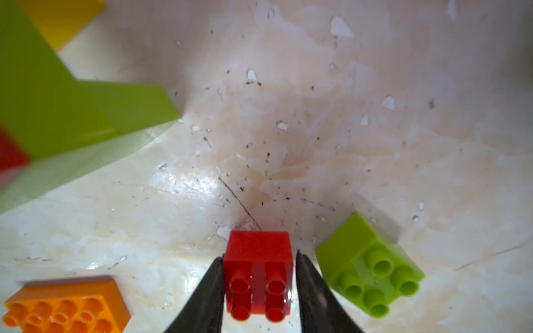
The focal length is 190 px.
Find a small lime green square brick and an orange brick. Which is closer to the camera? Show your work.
Small lime green square brick: at (367, 268), depth: about 8.1 cm
Orange brick: at (78, 308), depth: about 10.9 cm
Depths: 8.1 < 10.9
Answer: small lime green square brick
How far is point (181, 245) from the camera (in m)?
0.105
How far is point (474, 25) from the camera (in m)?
0.071
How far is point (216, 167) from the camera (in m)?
0.091
